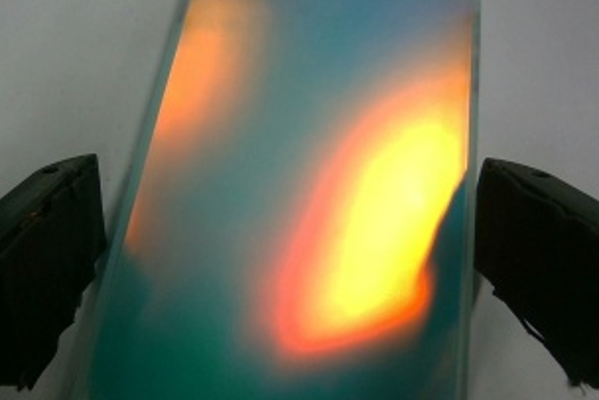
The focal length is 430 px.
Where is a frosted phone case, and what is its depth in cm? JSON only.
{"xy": [284, 286], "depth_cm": 8.3}
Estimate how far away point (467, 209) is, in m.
0.09
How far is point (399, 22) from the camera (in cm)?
11.2
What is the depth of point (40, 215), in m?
0.07
